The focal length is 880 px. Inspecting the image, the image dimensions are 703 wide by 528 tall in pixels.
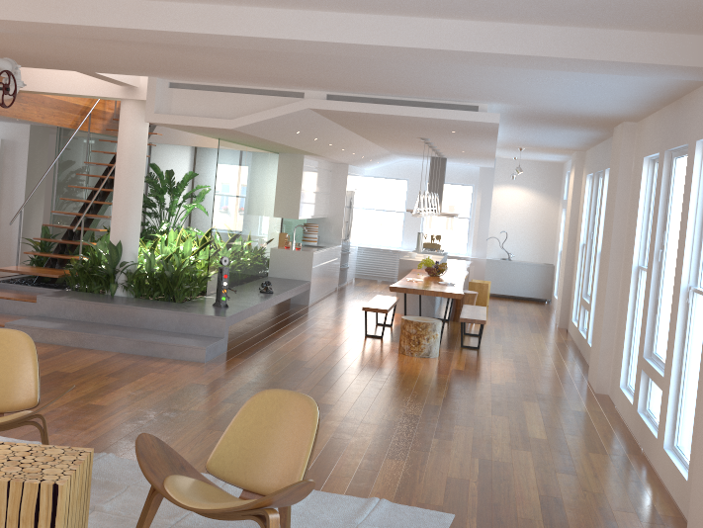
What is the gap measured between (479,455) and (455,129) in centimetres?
397

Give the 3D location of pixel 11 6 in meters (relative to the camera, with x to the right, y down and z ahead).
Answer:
(-2.09, -1.58, 5.34)

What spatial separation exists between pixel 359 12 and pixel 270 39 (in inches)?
22.2

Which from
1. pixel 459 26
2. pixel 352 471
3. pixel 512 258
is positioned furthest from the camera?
pixel 512 258

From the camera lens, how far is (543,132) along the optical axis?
10.5m

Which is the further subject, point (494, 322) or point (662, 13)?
point (494, 322)

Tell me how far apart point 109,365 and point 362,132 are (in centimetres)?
444

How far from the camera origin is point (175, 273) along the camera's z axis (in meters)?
9.79

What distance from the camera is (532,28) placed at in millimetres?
4873

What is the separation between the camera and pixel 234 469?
14.2 feet

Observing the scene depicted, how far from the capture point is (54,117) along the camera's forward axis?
1113 cm

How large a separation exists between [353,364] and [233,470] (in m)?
4.81

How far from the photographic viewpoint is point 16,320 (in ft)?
29.5

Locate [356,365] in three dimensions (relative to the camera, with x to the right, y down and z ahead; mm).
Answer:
(52, 1040, 9073)

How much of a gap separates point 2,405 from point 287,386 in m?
3.03

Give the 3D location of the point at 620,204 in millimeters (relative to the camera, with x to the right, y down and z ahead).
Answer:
(2654, -591, 8612)

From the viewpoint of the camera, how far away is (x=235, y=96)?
8513mm

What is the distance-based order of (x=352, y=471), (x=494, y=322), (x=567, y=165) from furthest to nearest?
(x=567, y=165) → (x=494, y=322) → (x=352, y=471)

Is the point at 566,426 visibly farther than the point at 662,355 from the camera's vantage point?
Yes

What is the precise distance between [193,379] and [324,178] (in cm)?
771

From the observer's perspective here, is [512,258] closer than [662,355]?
No

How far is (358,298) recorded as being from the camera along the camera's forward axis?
48.8 ft

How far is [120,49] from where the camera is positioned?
6.80m
